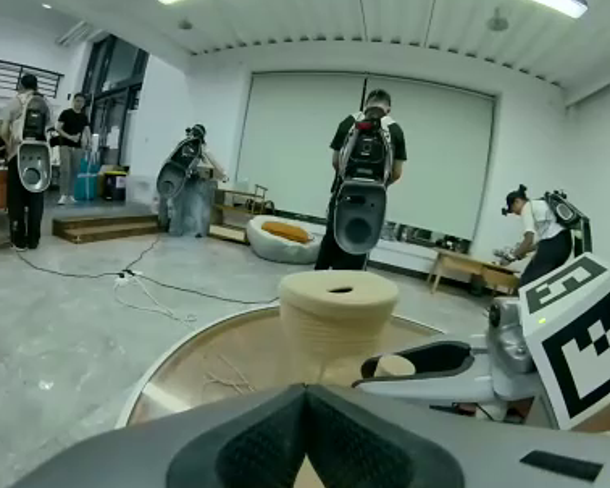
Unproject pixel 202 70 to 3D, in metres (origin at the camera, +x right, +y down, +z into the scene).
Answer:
(-1.820, -3.188, 3.778)

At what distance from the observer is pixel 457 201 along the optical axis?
9.696 ft

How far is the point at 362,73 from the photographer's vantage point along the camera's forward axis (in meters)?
3.152

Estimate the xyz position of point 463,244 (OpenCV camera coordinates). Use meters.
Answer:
(2.165, -0.024, 2.993)

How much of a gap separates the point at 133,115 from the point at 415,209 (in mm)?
5433

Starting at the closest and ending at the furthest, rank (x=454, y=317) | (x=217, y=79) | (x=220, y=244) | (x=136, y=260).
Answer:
(x=136, y=260)
(x=454, y=317)
(x=220, y=244)
(x=217, y=79)

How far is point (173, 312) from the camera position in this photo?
1.126 meters

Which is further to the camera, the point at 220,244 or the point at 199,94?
the point at 199,94

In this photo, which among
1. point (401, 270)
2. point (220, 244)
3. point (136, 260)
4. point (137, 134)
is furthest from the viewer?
point (137, 134)

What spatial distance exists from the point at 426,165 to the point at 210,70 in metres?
3.910

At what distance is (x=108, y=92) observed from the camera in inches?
156.89

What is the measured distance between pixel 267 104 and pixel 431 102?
8.034 ft

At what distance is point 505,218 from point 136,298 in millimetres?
3957

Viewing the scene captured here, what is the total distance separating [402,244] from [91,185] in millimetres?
4896

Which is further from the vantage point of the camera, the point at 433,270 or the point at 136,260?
the point at 433,270

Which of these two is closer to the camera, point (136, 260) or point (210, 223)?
point (136, 260)

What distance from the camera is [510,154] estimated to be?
2588 millimetres

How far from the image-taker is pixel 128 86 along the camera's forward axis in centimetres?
385.7

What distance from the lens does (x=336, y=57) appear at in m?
3.051

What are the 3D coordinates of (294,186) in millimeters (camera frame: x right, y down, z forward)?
(-158, -878, 3687)

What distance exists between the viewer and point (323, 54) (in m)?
3.098

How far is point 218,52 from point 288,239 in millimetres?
3745

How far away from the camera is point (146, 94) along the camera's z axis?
4.215m
